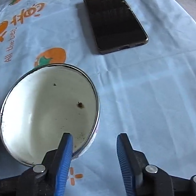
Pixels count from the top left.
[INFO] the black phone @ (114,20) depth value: 24 centimetres
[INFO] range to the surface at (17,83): 16 centimetres
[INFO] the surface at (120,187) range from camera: 14 centimetres
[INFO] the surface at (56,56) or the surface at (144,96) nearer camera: The surface at (144,96)
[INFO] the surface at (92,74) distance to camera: 21 centimetres
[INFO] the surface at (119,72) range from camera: 20 centimetres
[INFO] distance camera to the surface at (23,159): 13 centimetres
